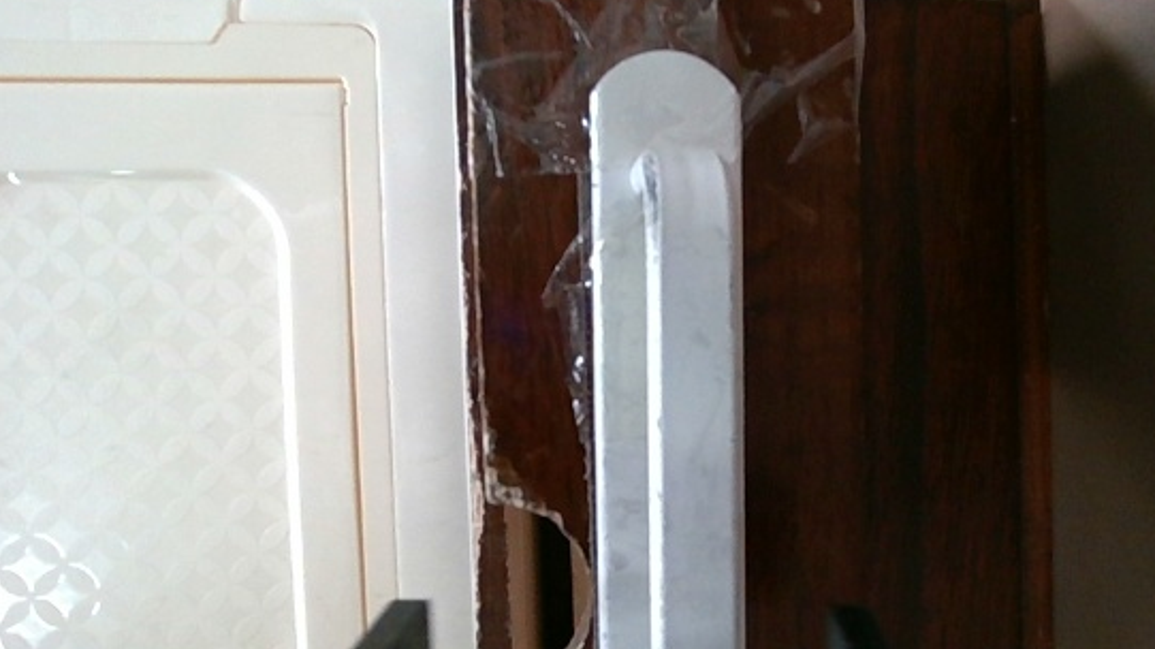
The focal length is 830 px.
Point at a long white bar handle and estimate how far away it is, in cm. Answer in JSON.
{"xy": [669, 436], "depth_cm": 13.9}
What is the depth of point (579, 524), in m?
0.174
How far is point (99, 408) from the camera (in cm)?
28.5
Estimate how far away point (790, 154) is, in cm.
17.2
